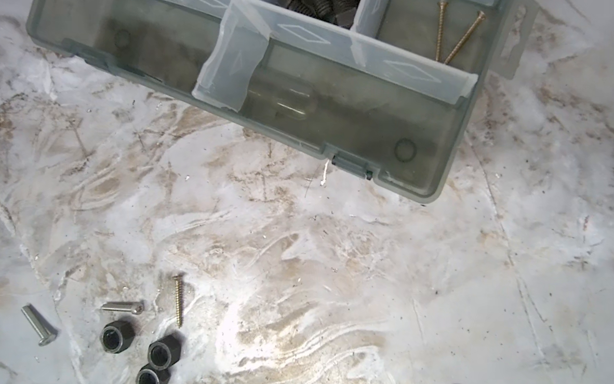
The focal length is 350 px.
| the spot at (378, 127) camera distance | 0.245 m |
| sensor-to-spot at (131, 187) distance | 0.301 m |
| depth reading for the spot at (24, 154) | 0.331 m |
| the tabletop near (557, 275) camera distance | 0.210 m |
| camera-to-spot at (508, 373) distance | 0.217 m |
